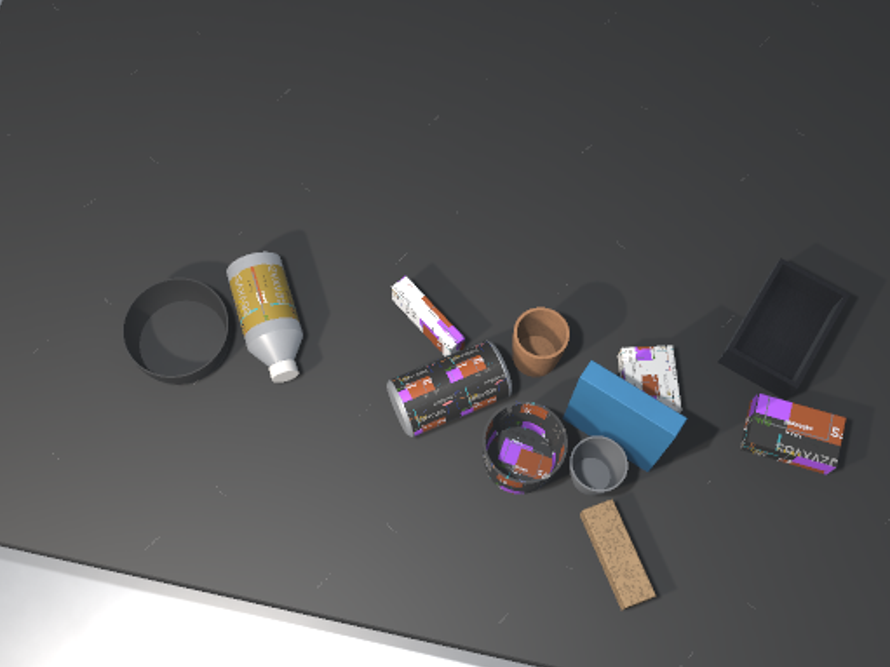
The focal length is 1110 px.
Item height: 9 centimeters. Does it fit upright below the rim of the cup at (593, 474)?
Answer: No
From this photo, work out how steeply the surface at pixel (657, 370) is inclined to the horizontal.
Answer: About 0°
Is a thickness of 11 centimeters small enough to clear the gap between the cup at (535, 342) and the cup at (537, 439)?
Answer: No
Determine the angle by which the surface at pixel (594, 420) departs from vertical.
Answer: About 0°
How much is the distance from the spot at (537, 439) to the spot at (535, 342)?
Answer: About 11 centimeters
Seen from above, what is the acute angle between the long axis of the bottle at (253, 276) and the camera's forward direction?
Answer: About 21°
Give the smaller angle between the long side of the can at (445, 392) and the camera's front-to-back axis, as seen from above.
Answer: About 63°
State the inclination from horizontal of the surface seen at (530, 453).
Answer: About 0°
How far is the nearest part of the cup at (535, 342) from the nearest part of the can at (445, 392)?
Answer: About 2 centimeters
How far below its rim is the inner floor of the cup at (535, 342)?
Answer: About 7 centimeters
